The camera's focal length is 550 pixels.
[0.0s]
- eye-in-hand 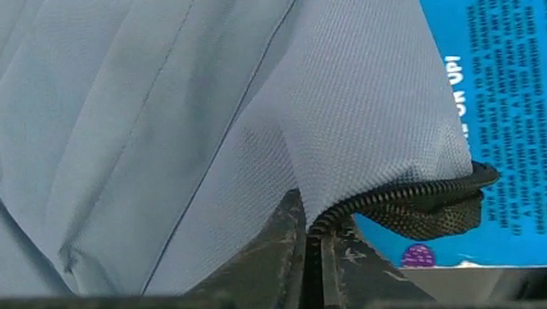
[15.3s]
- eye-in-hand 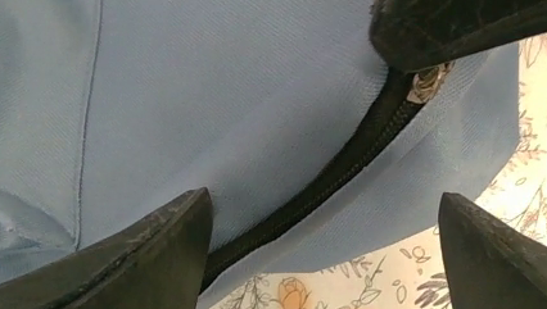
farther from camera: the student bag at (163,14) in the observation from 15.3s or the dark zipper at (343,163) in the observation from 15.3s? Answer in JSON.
{"value": "student bag"}
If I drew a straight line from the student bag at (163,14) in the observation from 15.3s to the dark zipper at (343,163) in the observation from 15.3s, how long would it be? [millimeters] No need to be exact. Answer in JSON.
{"value_mm": 113}
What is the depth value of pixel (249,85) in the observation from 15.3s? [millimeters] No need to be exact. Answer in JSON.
{"value_mm": 194}
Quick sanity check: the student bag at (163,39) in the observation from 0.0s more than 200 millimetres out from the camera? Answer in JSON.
{"value": true}
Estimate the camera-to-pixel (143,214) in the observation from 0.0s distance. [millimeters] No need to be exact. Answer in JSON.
{"value_mm": 305}
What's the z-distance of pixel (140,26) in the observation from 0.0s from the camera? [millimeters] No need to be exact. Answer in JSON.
{"value_mm": 294}
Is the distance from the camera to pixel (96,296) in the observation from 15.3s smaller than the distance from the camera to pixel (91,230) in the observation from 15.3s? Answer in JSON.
{"value": true}
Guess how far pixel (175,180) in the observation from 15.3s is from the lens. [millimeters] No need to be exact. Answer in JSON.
{"value_mm": 202}
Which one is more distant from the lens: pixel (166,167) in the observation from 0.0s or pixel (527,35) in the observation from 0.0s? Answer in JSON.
{"value": "pixel (166,167) in the observation from 0.0s"}
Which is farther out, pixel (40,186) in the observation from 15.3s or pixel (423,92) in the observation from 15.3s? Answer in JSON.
{"value": "pixel (40,186) in the observation from 15.3s"}
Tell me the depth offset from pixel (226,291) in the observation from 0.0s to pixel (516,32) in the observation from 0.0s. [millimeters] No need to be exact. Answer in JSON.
{"value_mm": 133}
